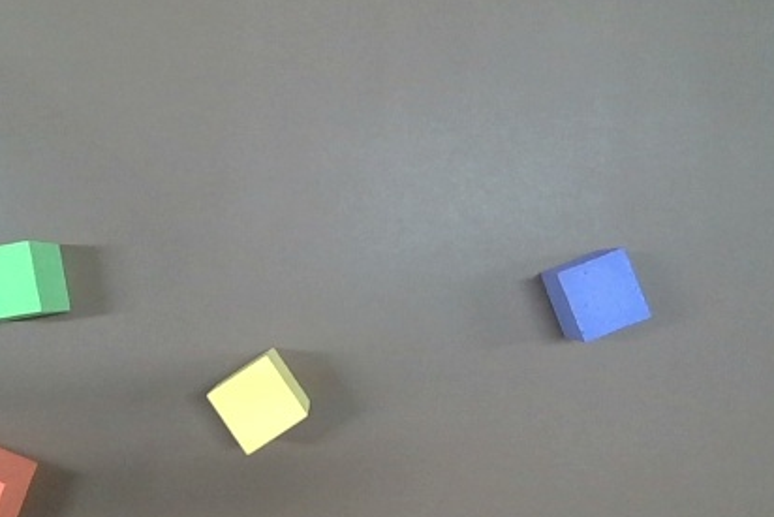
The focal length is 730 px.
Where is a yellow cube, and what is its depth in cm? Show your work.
Location: (260, 403)
Opposite edges: (225, 425), (294, 379)
Apparent size = √((294 − 225)² + (425 − 379)²) = 83 px
Physical size ≈ 6.7 cm
Depth = focal length × physical size ÷ apparent size = 730 × 6.7 ÷ 83 = 58.9 cm
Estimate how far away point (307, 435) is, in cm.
65.5
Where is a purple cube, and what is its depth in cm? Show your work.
Location: (594, 292)
Opposite edges: (582, 258), (610, 332)
Apparent size = √((610 − 582)² + (332 − 258)²) = 79 px
Physical size ≈ 6.4 cm
Depth = focal length × physical size ÷ apparent size = 730 × 6.4 ÷ 79 = 59.1 cm
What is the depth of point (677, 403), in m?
0.65
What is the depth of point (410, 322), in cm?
64.6
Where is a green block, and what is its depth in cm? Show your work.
Location: (10, 281)
Opposite edges: (7, 245), (19, 318)
Apparent size = √((19 − 7)² + (318 − 245)²) = 74 px
Physical size ≈ 5.9 cm
Depth = focal length × physical size ÷ apparent size = 730 × 5.9 ÷ 74 = 58.2 cm
